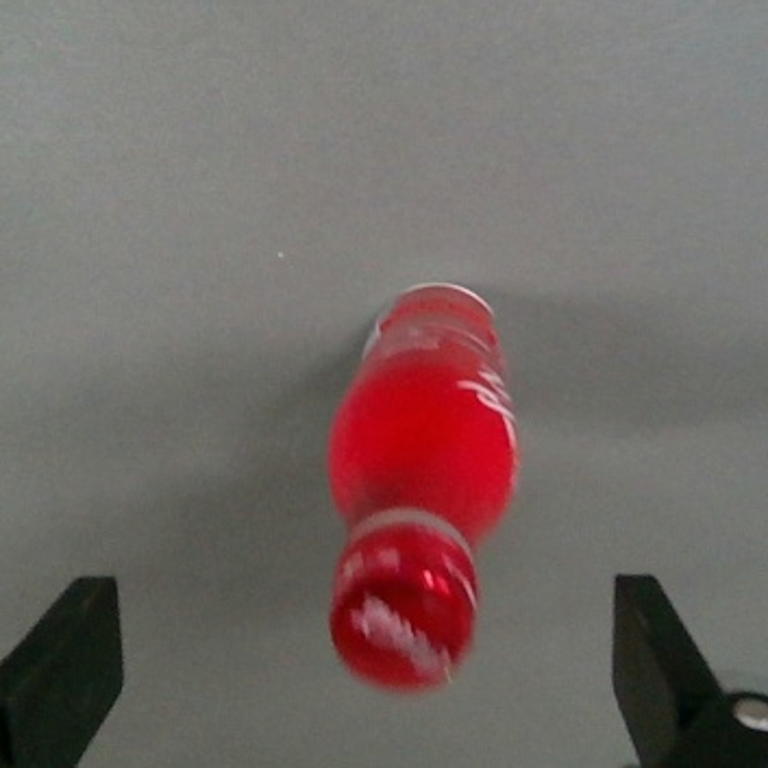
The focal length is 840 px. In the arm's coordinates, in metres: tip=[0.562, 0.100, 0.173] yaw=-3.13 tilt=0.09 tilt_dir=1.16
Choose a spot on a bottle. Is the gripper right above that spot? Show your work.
Bottle: at (423, 457)
Spot straight below the gripper: (357, 591)
Offset right in the image ≈ 0.012 m
Offset up in the image ≈ 0.010 m
Image right, in the arm's axes = (cos(yaw), sin(yaw)) = (cos(-3.13), sin(-3.13)) = (-1.000, -0.012)
Image up, in the arm's axes = (-sin(yaw), cos(yaw)) = (0.012, -1.000)
Move = offset right · image right + offset up · image up = 0.012 · (-1.000, -0.012) + 0.010 · (0.012, -1.000) = (-0.012, -0.010) m
Goal = tip + move = (0.562, 0.100) + (-0.012, -0.010) = (0.550, 0.090) m
Length of the move = √((-0.012)² + (-0.010)²) = 0.016 m
Lined up (within 0.02 m)? 0.016 < 0.02, so yes
